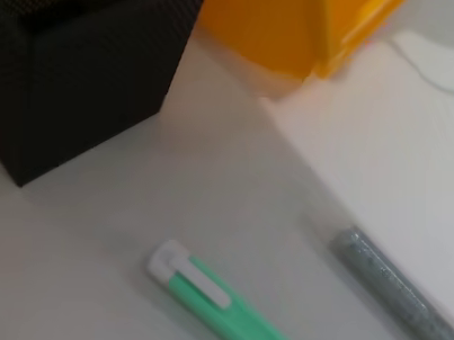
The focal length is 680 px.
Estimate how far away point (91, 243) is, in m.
0.282
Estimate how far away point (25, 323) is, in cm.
25.8
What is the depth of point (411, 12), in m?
0.431
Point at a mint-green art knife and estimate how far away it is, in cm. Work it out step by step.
Position in the image: (196, 287)
Edge pixels: (204, 321), (231, 290)
Apparent span = sqrt((231 - 204)**2 + (321 - 290)**2) = 41 px
Real span ~ 1.6 cm
Depth = focal length * real span / apparent span = 680 * 1.6 / 41 = 26.5 cm
